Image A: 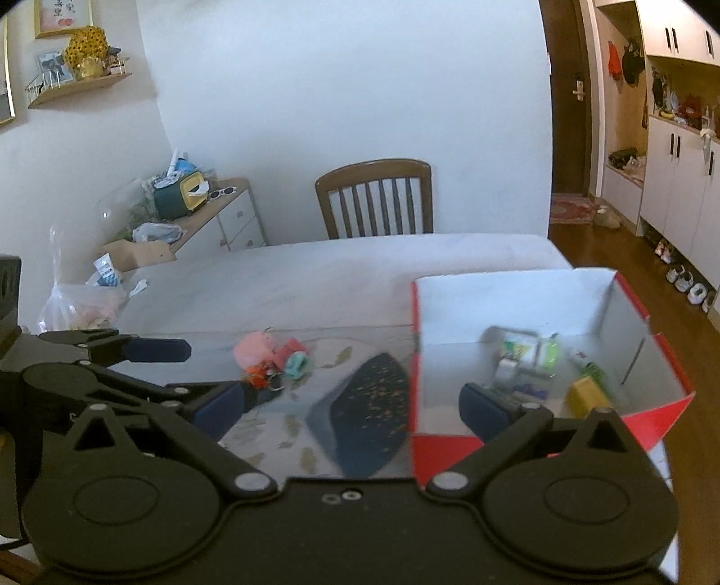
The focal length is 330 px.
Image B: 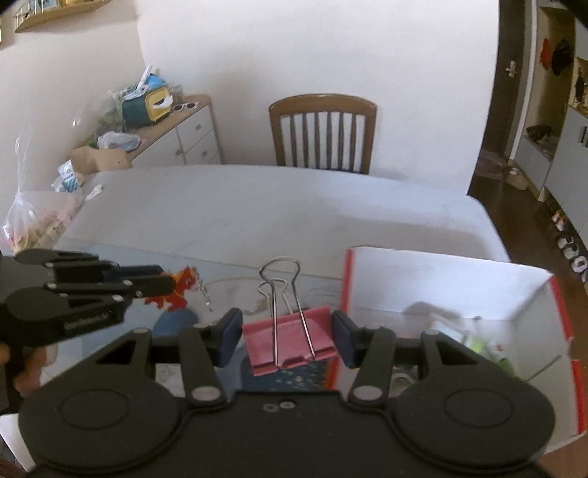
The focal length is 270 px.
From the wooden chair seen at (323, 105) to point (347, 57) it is 0.24 m.
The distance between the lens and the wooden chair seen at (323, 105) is 1.00 m.
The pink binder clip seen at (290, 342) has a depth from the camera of 0.13 m.
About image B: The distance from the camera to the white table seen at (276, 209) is 0.50 m.
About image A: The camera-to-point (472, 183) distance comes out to 1.20 m.
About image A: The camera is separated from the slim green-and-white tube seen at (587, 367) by 0.33 m.
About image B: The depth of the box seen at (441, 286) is 0.28 m.
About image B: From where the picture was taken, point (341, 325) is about 0.11 m away.
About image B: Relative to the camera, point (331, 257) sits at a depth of 0.41 m.
